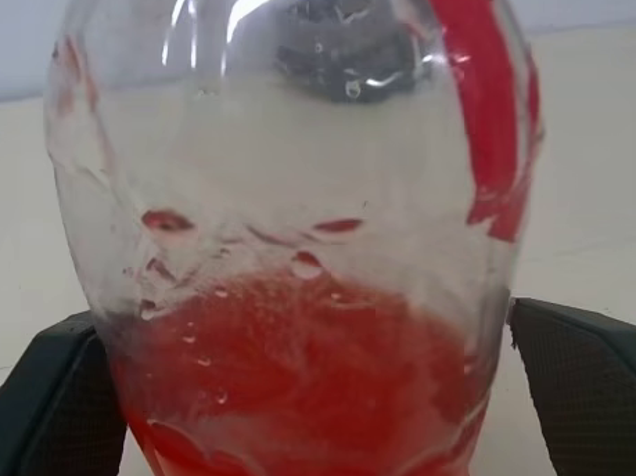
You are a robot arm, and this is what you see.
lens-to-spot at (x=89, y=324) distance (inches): 3.0
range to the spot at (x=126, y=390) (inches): 2.9
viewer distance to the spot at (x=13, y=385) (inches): 2.5
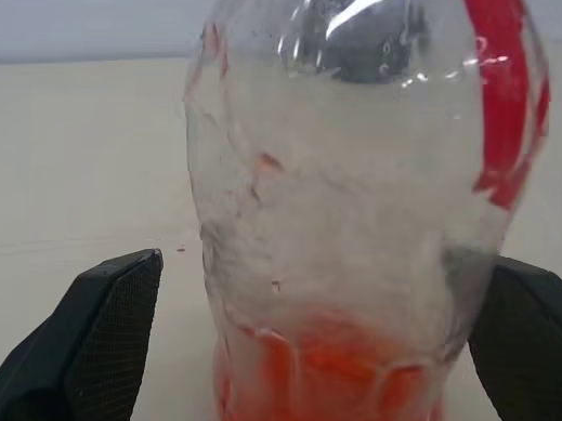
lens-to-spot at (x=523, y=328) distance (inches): 3.0
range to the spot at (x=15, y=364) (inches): 2.3
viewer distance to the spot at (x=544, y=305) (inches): 2.8
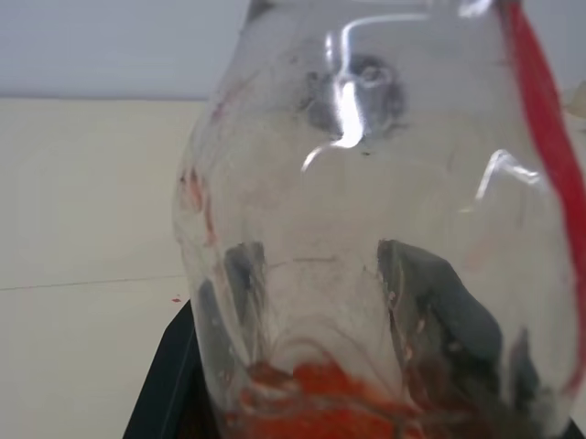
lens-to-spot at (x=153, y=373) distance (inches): 2.4
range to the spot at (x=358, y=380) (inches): 4.2
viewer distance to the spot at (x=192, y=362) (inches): 2.6
